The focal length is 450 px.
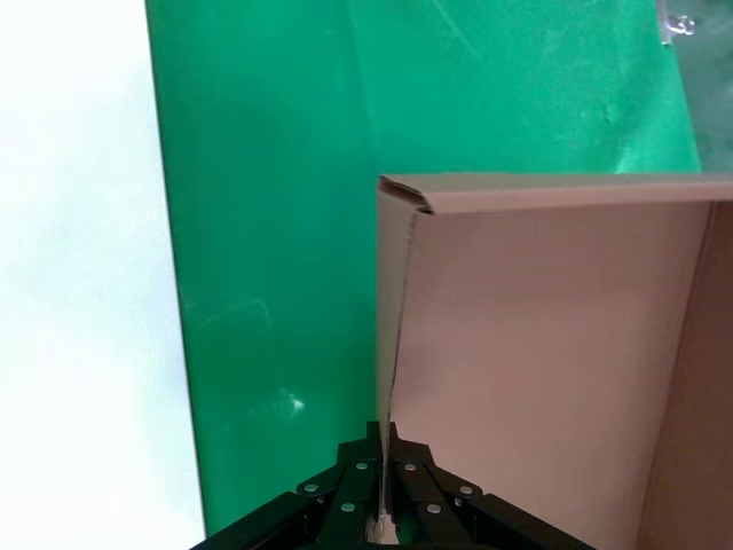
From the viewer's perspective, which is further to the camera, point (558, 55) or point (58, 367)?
point (558, 55)

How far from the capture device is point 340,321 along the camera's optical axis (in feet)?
0.83

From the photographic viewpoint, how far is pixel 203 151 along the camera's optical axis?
22.5 cm

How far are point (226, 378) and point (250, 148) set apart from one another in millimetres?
119

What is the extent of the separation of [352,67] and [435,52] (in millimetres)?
77

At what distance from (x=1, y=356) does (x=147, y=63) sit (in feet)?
0.48

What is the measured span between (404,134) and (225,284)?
155 millimetres

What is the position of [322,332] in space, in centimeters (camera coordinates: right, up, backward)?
(-2.5, -3.0, -24.5)

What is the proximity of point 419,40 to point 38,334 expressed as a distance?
0.29m

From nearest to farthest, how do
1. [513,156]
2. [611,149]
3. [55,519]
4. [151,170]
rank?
[55,519] → [151,170] → [513,156] → [611,149]

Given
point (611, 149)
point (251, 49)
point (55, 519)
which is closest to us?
point (55, 519)

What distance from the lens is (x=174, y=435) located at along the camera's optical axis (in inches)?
7.85

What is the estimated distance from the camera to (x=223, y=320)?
0.716ft

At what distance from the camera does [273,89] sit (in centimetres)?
25.0

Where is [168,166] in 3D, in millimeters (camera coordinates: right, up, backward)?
(-96, 53, -215)

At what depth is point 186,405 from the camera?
0.668 ft

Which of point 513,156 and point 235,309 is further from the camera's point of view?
point 513,156

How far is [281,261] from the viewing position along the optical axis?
23.8cm

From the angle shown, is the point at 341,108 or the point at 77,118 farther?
the point at 341,108

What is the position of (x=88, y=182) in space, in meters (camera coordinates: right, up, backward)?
(-0.123, 0.041, -0.195)

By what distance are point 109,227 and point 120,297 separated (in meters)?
0.03

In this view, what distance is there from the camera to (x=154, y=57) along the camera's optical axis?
21.8cm

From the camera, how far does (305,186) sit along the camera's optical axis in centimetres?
25.2
